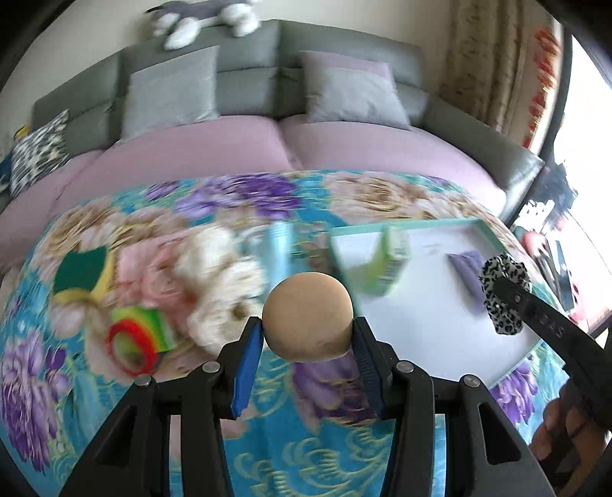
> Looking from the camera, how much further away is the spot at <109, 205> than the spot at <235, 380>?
0.256 m
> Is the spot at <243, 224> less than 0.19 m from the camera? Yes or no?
no
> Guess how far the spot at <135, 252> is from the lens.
0.246 m
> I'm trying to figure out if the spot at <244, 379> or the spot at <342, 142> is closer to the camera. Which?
the spot at <244, 379>
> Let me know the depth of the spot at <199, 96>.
0.623 m
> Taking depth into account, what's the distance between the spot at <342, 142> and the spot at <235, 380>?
0.640 m
